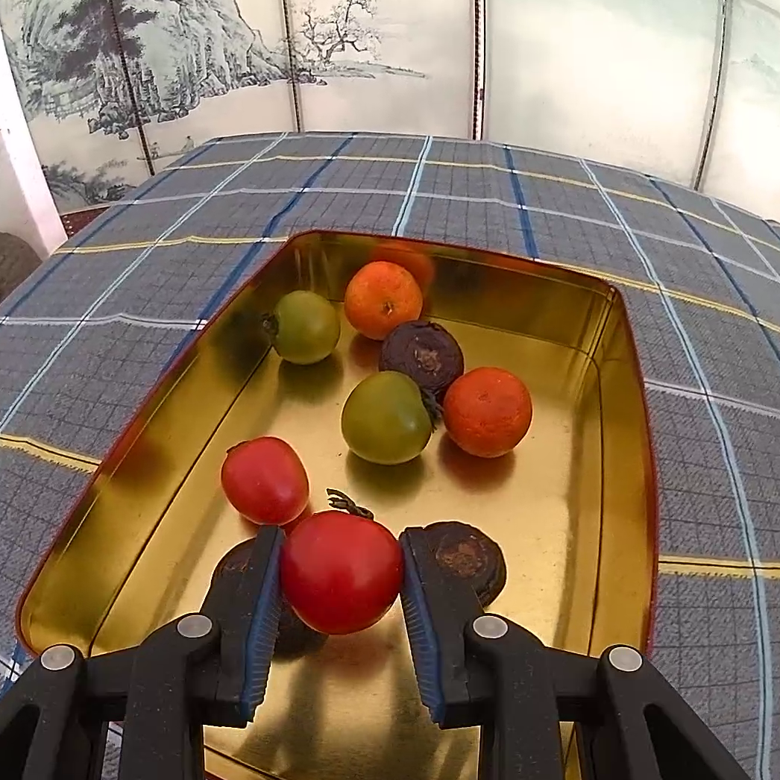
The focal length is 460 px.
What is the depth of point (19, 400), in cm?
24.2
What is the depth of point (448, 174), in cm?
41.8
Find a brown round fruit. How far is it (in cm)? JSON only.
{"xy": [420, 350], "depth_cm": 19.8}
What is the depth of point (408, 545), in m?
0.105
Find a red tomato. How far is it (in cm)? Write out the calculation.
Pixel: (263, 479)
Opposite edges: (229, 500), (302, 464)
Span in the image = √((302 - 229)² + (500 - 464)²) = 81 px
Real span ≈ 3.0 cm
Depth = focal length × real span / span in the image = 460 × 3.0 / 81 = 17.0 cm
